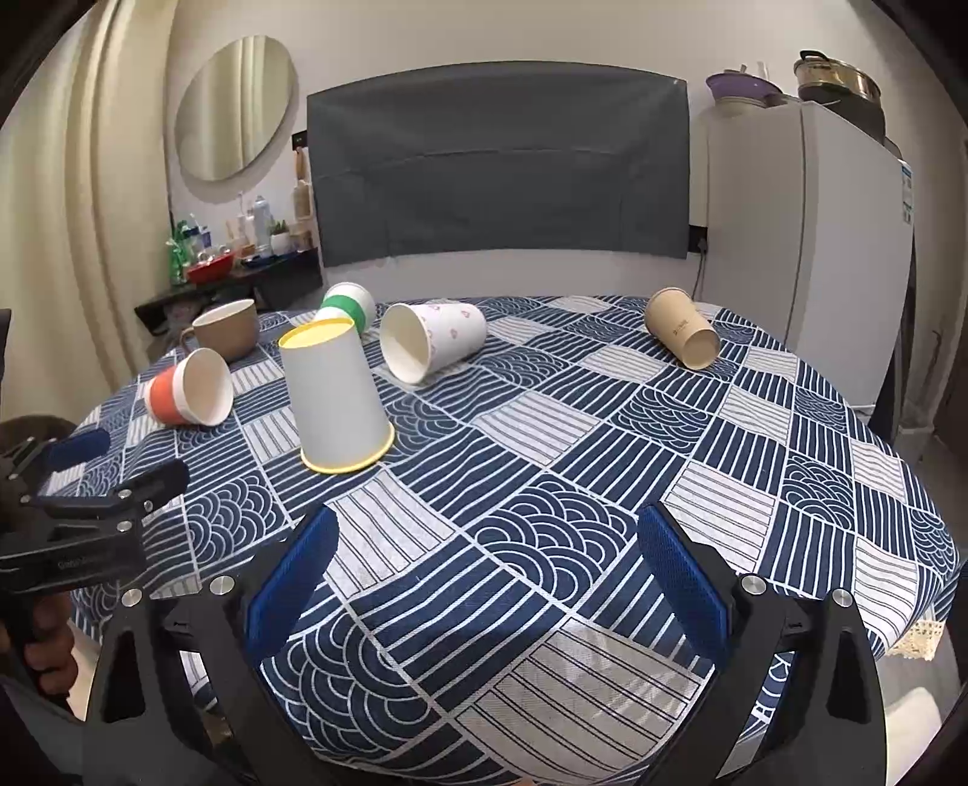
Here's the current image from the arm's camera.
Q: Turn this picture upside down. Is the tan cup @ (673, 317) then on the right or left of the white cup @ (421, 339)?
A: left
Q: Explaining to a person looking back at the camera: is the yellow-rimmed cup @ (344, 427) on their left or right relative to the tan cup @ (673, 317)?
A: right
